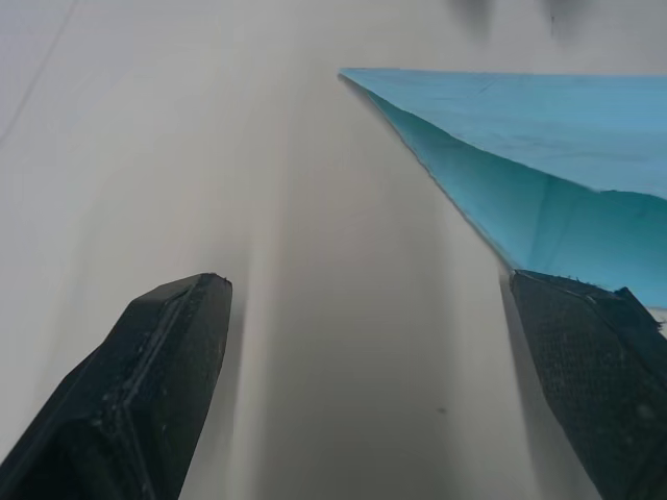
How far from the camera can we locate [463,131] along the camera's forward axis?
0.121m

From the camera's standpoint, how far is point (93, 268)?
0.118 meters

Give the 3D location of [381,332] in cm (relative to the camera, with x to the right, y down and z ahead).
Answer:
(1.2, 2.1, 10.1)

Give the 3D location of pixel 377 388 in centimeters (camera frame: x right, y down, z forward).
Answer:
(1.0, 3.2, 9.6)

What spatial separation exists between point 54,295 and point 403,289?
9.9cm

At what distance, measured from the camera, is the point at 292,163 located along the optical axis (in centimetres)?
12.8

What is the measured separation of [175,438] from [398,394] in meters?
0.050

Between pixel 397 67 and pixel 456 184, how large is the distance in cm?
5.1

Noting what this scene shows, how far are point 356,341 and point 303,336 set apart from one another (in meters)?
0.013

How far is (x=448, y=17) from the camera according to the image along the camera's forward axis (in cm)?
14.8

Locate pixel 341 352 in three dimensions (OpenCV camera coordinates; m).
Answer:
(0.002, 0.025, 0.100)

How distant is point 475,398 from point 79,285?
11.0cm

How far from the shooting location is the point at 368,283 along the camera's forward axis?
0.108 metres

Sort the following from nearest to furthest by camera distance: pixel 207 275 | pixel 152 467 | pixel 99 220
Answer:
pixel 152 467 → pixel 207 275 → pixel 99 220

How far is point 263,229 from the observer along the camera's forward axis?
4.68 inches

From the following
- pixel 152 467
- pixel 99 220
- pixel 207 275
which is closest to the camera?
pixel 152 467

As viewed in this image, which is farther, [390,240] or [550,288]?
[390,240]

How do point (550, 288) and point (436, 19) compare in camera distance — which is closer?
point (550, 288)

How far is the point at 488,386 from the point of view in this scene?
9.3cm

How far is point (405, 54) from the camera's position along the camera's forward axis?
0.141 m

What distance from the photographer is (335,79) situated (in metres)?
0.142

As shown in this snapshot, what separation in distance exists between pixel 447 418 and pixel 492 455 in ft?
0.038
